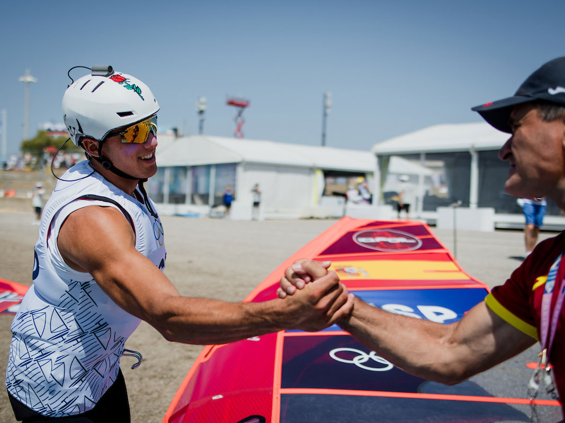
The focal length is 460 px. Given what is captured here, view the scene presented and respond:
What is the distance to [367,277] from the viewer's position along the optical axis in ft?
11.3

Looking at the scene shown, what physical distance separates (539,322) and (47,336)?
66.5 inches

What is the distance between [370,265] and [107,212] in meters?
2.46

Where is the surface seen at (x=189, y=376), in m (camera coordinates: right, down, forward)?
(-0.50, 0.88, 2.47)

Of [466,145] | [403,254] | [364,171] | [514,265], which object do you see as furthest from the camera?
[364,171]

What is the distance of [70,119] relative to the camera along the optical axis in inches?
74.5

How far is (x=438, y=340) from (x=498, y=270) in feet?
23.1

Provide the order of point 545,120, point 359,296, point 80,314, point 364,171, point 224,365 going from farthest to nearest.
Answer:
point 364,171 > point 359,296 > point 224,365 > point 80,314 > point 545,120

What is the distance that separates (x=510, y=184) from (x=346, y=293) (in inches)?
27.3

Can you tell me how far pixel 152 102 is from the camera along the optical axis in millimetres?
2017

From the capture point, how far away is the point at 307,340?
106 inches

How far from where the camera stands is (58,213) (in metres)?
1.63

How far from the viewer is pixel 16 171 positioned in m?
51.0

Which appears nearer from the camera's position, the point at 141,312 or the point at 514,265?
the point at 141,312

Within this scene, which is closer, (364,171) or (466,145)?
(466,145)

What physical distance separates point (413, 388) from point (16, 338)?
176 centimetres

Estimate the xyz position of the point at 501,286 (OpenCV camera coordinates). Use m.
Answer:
(0.78, 0.27, 1.64)

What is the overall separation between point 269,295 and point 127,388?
1.41 meters

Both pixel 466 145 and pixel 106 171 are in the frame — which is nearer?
pixel 106 171

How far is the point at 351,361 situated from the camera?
2490 millimetres

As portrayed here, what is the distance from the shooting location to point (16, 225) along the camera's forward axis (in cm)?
1688

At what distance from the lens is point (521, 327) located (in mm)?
1562

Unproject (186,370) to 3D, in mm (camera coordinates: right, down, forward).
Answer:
(-807, 1345, 3895)
